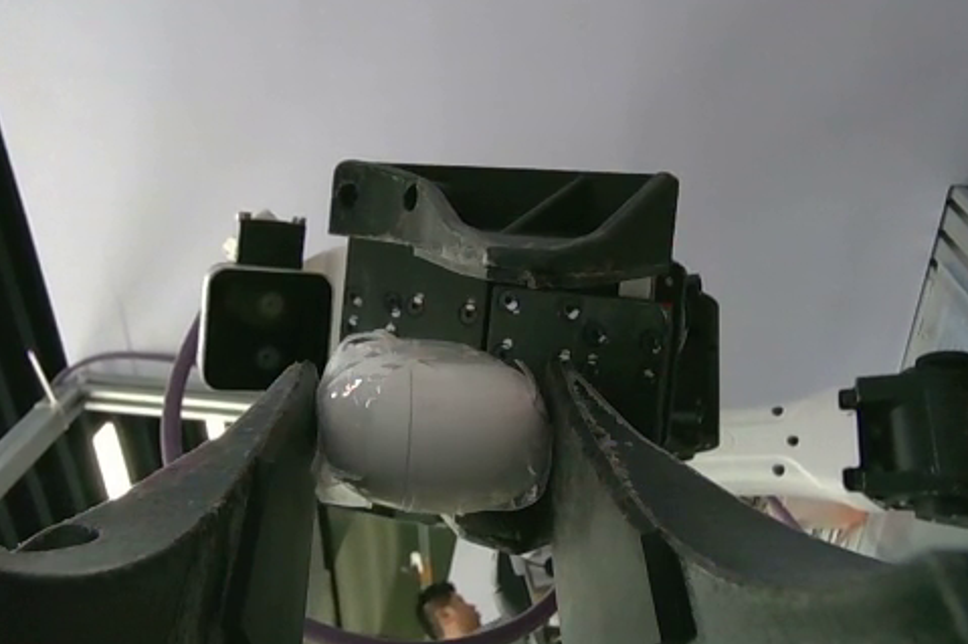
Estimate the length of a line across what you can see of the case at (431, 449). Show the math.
True size ~ 2.8 cm
Edge pixels: (423, 512), (445, 342)
Size in the image = sqrt((445 - 423)**2 + (512 - 342)**2) = 171 px
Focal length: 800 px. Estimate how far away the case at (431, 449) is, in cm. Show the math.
Depth = focal length * true size / size in the image = 800 * 2.8 / 171 = 13.1 cm
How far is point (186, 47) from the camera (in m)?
0.74
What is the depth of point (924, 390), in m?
0.43
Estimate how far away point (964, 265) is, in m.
0.66
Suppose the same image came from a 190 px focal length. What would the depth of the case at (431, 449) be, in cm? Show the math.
Depth = focal length * true size / size in the image = 190 * 2.8 / 171 = 3.1 cm
